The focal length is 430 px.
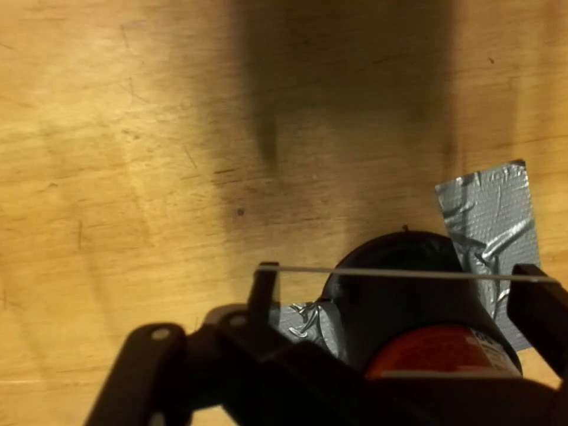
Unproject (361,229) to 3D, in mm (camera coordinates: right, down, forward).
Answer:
(44, 10, 242)

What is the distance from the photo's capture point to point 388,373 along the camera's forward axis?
0.574 feet

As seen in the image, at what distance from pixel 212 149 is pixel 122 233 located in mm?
71

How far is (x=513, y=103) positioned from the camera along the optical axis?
213 mm

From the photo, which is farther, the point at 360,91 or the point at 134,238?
the point at 134,238

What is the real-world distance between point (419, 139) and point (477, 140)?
0.030 metres

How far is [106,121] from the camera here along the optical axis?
226 millimetres

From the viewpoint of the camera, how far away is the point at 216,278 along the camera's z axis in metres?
0.257

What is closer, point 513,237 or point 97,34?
point 97,34

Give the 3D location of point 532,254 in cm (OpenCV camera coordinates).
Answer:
(14.4, 2.4, 24.3)

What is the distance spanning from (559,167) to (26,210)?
0.947ft

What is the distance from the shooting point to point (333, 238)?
0.803 ft

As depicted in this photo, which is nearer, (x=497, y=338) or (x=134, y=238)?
(x=497, y=338)

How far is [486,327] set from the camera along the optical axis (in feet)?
0.618

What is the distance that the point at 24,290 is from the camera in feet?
0.866

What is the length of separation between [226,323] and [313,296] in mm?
150

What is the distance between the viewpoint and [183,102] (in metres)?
0.221
